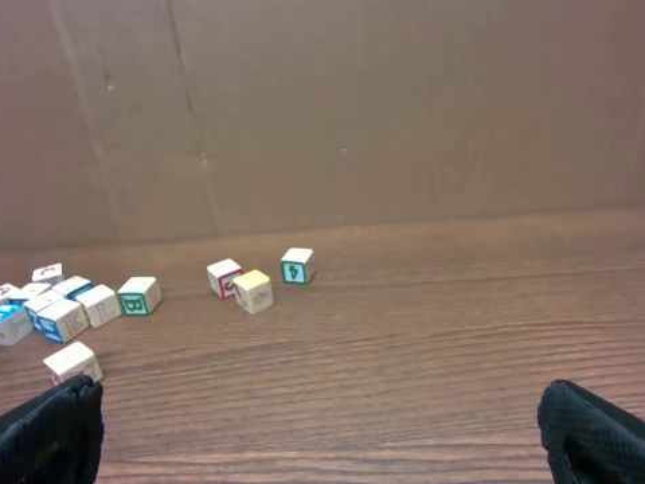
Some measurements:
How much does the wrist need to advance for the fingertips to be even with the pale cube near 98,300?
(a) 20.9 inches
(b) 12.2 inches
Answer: b
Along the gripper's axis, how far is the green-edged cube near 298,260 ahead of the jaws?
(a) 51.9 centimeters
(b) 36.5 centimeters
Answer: b
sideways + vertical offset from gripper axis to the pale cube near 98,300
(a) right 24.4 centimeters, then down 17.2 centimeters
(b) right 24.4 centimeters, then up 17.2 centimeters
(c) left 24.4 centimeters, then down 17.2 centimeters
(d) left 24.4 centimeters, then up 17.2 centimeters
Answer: c
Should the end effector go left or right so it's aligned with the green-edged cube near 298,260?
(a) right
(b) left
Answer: b
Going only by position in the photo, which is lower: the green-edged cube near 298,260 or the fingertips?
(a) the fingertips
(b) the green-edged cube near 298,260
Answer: a
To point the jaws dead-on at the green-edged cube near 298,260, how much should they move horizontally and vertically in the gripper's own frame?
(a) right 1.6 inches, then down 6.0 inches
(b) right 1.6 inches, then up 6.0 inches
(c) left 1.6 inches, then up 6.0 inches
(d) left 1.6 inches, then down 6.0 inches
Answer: d
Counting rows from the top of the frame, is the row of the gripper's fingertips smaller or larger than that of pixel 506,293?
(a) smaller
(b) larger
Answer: b
